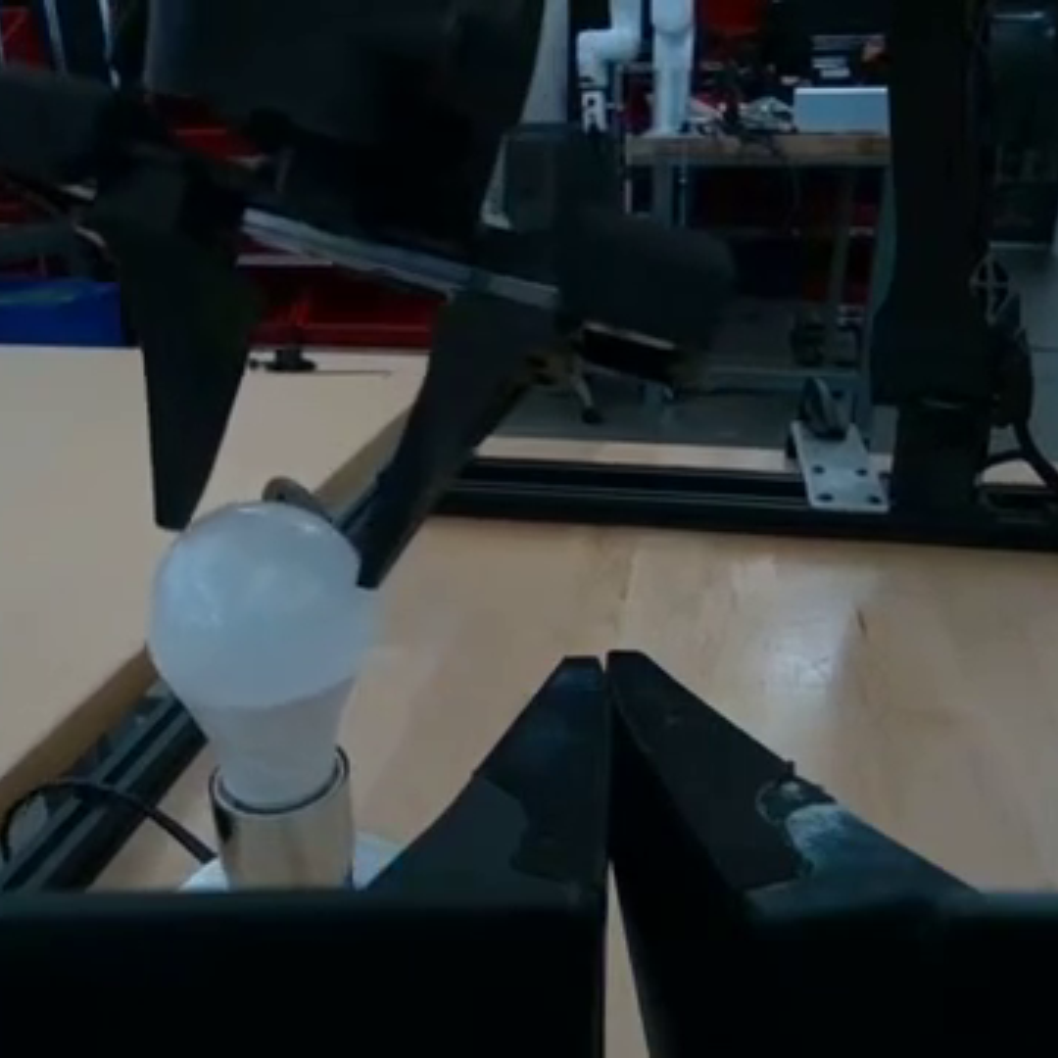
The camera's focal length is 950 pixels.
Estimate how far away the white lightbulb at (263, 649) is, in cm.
27.7
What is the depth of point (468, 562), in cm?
59.6
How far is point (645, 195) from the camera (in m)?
2.660
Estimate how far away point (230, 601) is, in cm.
25.2
